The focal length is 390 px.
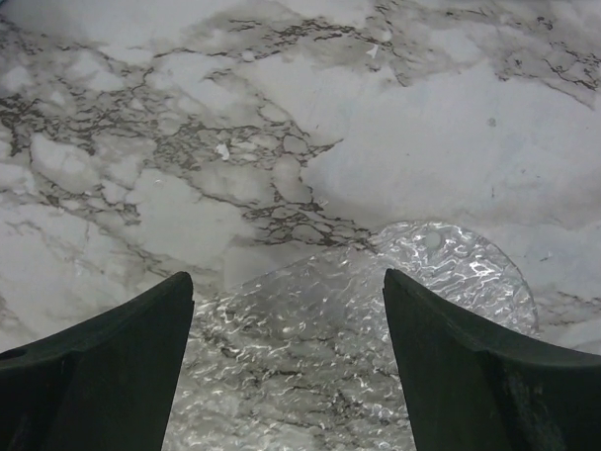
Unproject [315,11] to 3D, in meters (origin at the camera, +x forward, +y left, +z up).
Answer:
(0.184, -0.007, 0.102)

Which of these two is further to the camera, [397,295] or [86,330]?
[397,295]

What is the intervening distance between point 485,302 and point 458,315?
11.0 centimetres

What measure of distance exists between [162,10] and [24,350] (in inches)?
6.75

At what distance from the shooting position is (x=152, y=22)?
0.622 ft

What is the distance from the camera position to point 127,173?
0.197 meters

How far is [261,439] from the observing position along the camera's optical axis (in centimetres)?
20.4

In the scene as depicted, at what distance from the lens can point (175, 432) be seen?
20.7 centimetres

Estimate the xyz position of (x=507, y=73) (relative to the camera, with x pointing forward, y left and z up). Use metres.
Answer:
(0.181, -0.098, 0.072)

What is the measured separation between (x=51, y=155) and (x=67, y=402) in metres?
0.169

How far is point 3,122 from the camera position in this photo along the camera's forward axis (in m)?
0.198

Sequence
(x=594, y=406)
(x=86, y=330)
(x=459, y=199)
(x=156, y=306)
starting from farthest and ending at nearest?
(x=459, y=199), (x=156, y=306), (x=86, y=330), (x=594, y=406)

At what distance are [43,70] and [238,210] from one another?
12.1cm

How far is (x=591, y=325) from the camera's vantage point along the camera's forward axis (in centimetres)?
18.9

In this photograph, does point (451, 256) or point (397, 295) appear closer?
point (397, 295)

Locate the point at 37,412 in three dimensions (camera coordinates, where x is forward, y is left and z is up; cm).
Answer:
(6.2, 4.3, -3.0)

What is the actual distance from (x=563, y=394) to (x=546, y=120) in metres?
0.173

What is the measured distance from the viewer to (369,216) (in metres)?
0.191

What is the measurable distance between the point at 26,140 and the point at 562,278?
27.9 centimetres

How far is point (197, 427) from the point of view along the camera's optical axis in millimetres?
206

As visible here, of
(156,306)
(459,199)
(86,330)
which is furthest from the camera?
(459,199)

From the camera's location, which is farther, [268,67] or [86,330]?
[268,67]

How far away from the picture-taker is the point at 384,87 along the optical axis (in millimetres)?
185
